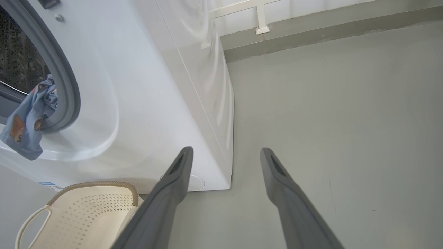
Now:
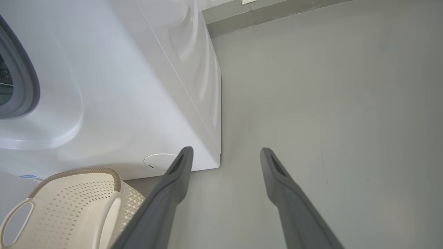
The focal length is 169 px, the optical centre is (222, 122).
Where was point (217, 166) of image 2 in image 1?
[228, 187]
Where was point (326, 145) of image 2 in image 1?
[335, 174]
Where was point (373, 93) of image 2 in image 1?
[381, 126]
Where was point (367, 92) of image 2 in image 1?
[375, 124]
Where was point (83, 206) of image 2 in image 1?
[94, 217]
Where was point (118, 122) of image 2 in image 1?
[145, 142]
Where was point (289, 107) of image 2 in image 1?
[299, 133]
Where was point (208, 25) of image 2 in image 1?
[225, 51]
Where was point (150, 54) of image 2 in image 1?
[183, 88]
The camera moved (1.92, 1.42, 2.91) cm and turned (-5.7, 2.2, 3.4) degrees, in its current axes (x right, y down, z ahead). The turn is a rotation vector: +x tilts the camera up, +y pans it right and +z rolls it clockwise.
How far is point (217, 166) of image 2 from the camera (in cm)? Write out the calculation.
Same point in image 1: (228, 187)
Lens distortion: small
Corrected for the turn = (228, 187) rotated by (5.7, -2.2, -3.4) degrees = (225, 168)
Parallax in x = 225 - 217 = 8 px, too small to triangulate
Depth by eye ≈ 40.0 cm
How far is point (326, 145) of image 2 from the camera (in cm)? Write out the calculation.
Same point in image 1: (335, 174)
Lens distortion: small
Corrected for the turn = (335, 174) rotated by (5.7, -2.2, -3.4) degrees = (326, 149)
Parallax in y = 149 - 145 = 4 px, too small to triangulate
Depth by eye ≈ 37.5 cm
